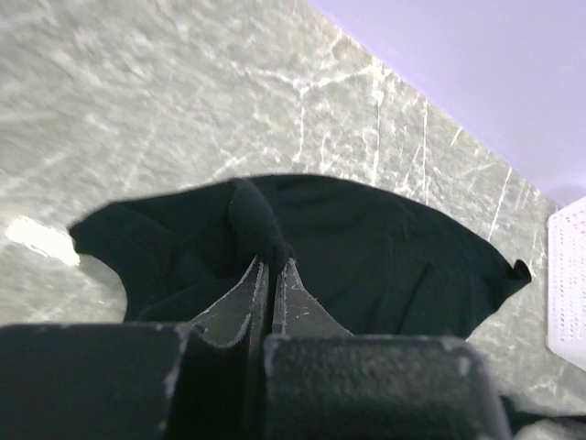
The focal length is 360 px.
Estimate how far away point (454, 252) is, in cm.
56.3
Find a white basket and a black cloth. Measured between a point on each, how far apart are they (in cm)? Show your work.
White basket: at (566, 289), depth: about 69.7 cm
Black cloth: at (389, 265), depth: about 48.8 cm
Difference across the image: about 41.4 cm
Depth difference = 69.7 - 48.8 = 20.9 cm
Straight-line distance = sqrt(difference across the image^2 + depth difference^2) = sqrt(41.4^2 + 20.9^2) = 46.4 cm
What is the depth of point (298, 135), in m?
0.47
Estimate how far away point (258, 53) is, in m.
0.47
